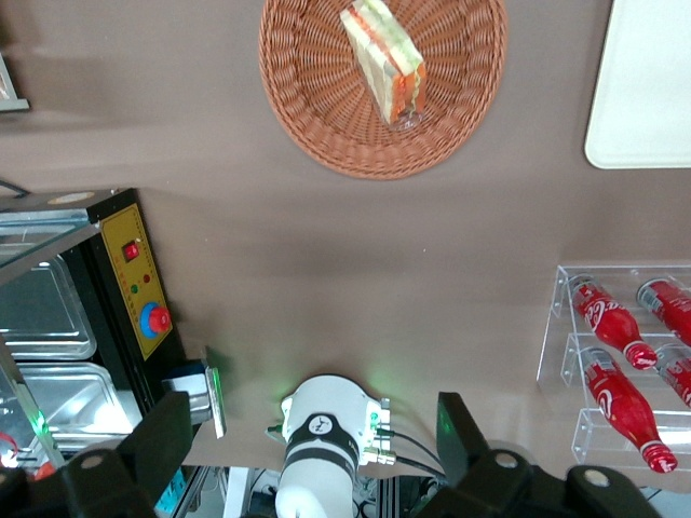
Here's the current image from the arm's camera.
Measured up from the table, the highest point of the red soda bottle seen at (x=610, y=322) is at 7 inches.
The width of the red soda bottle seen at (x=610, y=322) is 2 inches.
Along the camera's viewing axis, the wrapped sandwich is 17 inches out.
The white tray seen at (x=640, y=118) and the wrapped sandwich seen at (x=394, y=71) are 14 inches apart.
